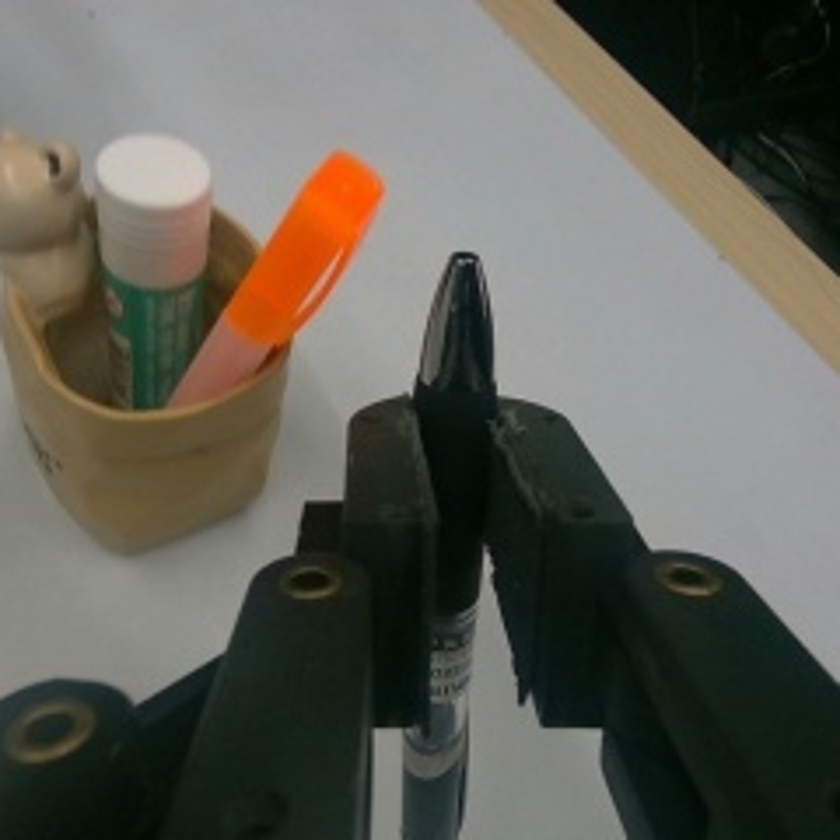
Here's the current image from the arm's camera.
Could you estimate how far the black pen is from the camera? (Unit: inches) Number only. 3.8
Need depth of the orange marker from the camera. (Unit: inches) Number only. 6.1
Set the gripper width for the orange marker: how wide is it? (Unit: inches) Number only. 0.6
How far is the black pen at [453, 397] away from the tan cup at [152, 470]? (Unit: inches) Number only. 4.4
